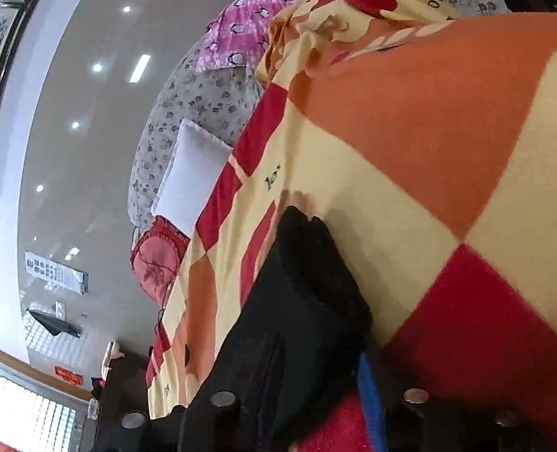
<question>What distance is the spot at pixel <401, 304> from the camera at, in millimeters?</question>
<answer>105 mm.</answer>
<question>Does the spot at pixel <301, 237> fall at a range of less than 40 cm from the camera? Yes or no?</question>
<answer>Yes.</answer>
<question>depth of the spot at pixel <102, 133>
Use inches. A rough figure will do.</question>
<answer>51 in.</answer>
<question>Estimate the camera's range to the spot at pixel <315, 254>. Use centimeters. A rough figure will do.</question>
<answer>16 cm.</answer>
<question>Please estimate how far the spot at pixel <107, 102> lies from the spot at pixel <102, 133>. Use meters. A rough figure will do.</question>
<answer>0.16 m.</answer>
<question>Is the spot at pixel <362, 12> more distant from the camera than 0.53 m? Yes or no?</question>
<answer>No.</answer>
